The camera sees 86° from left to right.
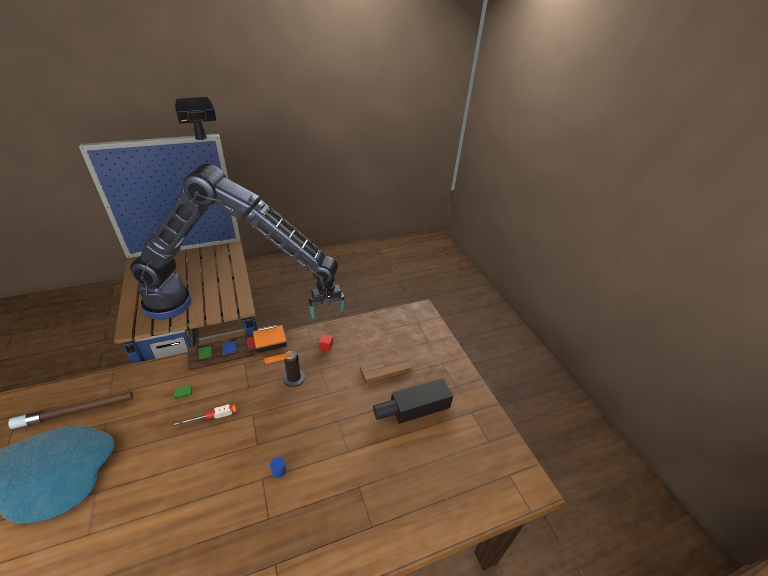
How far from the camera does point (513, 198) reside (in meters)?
2.96

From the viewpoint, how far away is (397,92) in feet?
10.18

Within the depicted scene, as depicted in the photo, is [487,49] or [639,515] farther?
[487,49]

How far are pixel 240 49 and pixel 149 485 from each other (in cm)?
247.4

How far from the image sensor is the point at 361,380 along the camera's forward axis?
1708 mm

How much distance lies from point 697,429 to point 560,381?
31.69 inches

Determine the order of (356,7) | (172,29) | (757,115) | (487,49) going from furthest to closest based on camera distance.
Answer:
(487,49) > (356,7) > (172,29) > (757,115)

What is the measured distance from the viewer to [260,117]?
2.87 metres

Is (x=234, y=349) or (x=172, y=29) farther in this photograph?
(x=172, y=29)

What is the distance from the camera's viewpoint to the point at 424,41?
9.658 ft

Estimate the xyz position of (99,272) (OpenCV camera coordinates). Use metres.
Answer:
(-2.174, -0.118, 3.156)

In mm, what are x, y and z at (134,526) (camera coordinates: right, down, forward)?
(-756, 722, 1251)

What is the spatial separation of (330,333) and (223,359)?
468 mm

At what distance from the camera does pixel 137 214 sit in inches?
78.31

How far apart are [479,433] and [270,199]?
97.44 inches

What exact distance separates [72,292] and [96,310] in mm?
326

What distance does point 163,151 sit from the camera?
1858mm

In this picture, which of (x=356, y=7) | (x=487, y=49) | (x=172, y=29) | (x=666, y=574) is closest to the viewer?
(x=666, y=574)

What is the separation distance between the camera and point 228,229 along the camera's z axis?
86.75 inches

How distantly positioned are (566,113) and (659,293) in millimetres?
1122

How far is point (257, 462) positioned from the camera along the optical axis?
1421mm

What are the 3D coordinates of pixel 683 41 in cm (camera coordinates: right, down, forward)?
(124.7, -102.6, 171.9)

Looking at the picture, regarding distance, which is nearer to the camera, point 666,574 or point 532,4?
point 666,574
